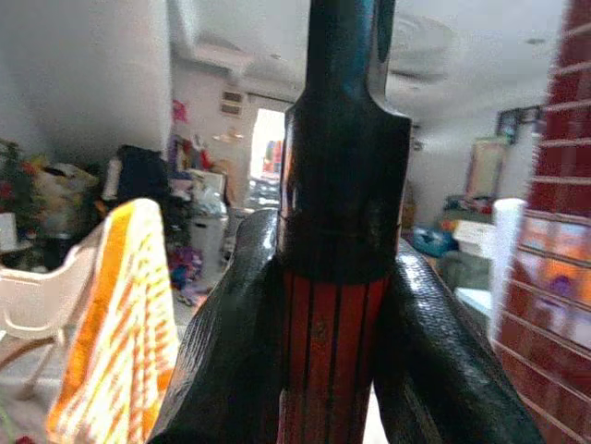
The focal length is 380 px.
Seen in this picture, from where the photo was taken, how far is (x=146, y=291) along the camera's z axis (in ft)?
3.56

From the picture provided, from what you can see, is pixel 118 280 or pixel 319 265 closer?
pixel 319 265

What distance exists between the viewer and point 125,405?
102.3 centimetres

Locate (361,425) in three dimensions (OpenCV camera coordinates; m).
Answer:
(0.013, 0.043, 0.079)

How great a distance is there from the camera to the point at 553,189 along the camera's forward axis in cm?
49.4

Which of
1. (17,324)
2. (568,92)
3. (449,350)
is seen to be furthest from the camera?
(17,324)

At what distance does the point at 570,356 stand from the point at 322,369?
0.52 m

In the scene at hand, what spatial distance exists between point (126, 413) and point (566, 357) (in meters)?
1.04

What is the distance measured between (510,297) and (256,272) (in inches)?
22.90

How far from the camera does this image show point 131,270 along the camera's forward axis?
40.38 inches

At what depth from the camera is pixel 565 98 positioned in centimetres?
48.6

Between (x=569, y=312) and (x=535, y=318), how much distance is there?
0.05 m

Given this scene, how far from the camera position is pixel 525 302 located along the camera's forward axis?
0.52m

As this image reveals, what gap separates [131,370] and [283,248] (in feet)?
3.79

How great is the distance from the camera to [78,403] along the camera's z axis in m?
0.91

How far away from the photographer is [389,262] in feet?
0.21

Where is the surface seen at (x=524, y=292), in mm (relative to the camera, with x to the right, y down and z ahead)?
(313, 99, 522)

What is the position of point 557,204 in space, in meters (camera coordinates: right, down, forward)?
(0.334, -0.021, 0.487)

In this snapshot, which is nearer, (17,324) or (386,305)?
(386,305)

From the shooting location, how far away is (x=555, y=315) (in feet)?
1.56

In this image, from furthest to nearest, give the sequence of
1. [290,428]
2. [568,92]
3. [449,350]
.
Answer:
[568,92] > [290,428] > [449,350]

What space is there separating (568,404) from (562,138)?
0.33 meters

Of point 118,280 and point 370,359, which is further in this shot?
point 118,280
